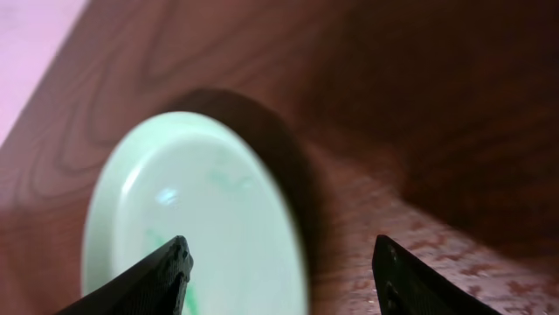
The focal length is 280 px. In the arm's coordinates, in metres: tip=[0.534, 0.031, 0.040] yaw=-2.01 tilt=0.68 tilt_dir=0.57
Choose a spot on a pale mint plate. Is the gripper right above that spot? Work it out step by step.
Pale mint plate: pixel (187, 185)
Spot straight below the gripper: (335, 222)
Gap right in the image ≈ -0.098 m
Gap up in the image ≈ 0.008 m
Image right, in the arm's axes = (cos(yaw), sin(yaw)) = (cos(-2.01), sin(-2.01)) = (-0.425, -0.905)
Image up, in the arm's axes = (-sin(yaw), cos(yaw)) = (0.905, -0.425)
Move = gap right × image right + gap up × image up = -0.098 × (-0.425, -0.905) + 0.008 × (0.905, -0.425) = (0.049, 0.085) m
Target = tip + move = (0.534, 0.031) + (0.049, 0.085) = (0.583, 0.116) m
Distance to move = √(0.049² + 0.085²) = 0.098 m
Lined up (within 0.02 m)? 0.098 ≥ 0.02, so no
